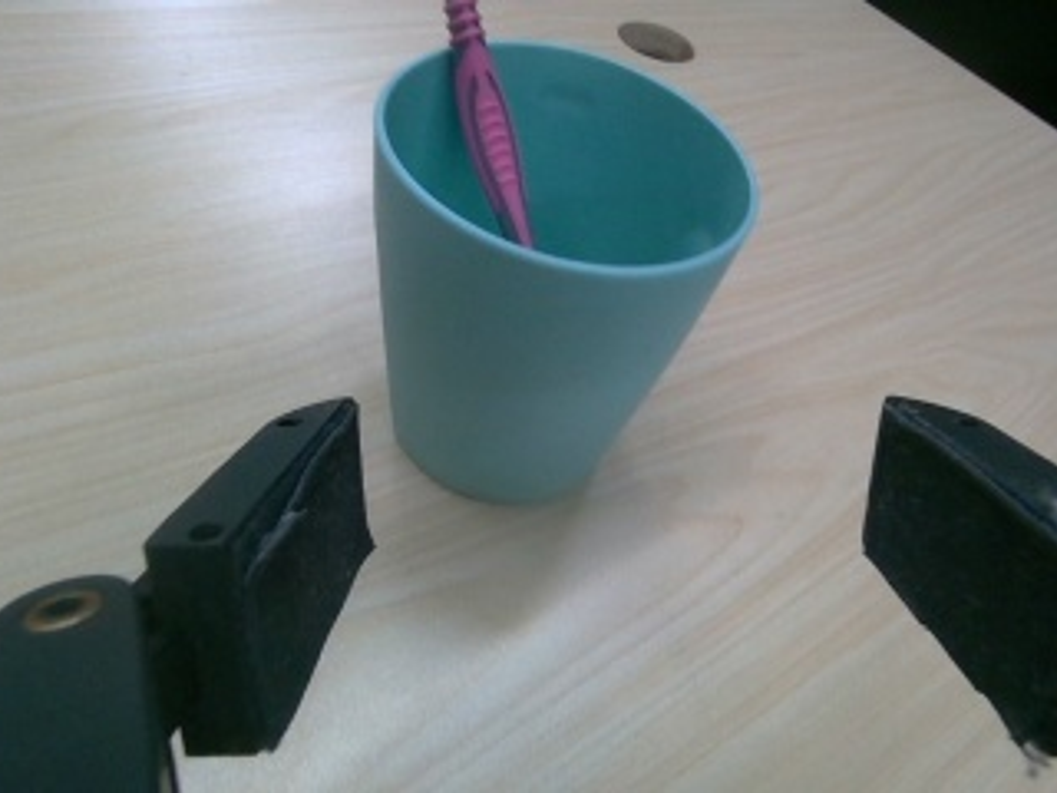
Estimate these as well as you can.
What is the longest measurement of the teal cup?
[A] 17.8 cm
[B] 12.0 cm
B
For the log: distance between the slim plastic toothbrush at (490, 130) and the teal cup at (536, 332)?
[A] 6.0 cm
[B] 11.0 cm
A
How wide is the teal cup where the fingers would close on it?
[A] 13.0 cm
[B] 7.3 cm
B
